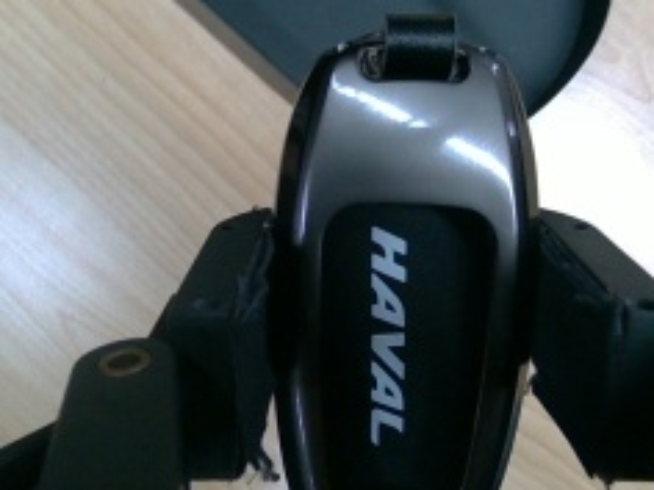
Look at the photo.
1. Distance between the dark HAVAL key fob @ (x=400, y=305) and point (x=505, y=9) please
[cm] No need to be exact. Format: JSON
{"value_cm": 24}
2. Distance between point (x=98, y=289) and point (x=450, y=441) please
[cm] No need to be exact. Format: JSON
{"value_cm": 26}
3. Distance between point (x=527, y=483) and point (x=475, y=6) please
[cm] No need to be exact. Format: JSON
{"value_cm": 25}
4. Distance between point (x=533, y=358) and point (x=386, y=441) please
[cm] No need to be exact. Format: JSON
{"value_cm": 3}
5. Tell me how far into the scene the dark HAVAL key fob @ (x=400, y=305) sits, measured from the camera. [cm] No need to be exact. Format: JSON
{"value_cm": 9}
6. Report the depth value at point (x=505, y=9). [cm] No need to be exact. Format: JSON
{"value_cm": 28}
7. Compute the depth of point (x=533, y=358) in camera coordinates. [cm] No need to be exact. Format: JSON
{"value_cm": 9}
